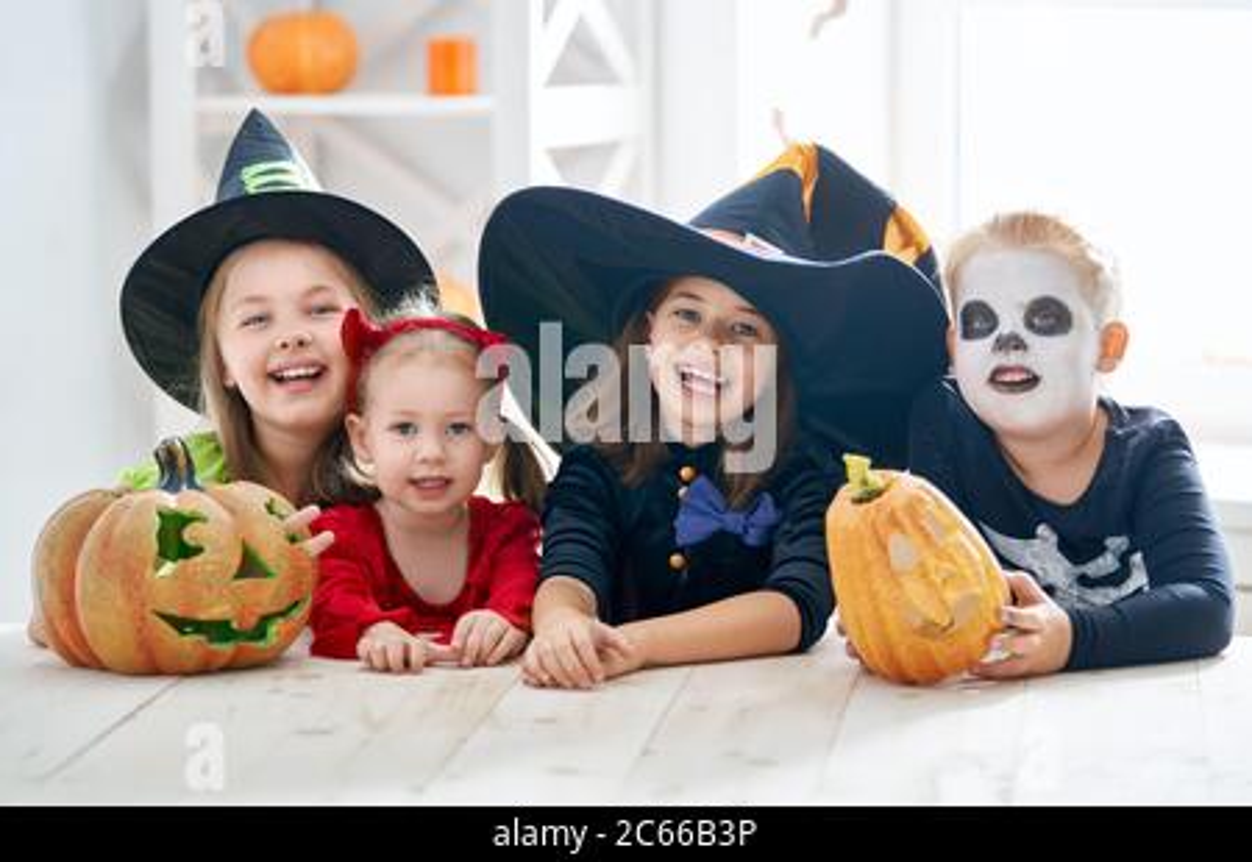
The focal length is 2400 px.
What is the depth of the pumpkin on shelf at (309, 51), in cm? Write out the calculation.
Edges: (245, 51), (358, 51)
Actual span ≈ 16.0 cm
Apparent span = 358 - 245 = 113 px
Distance from the camera = focal length * actual span / apparent span = 2400 * 16.0 / 113 = 339.8 cm
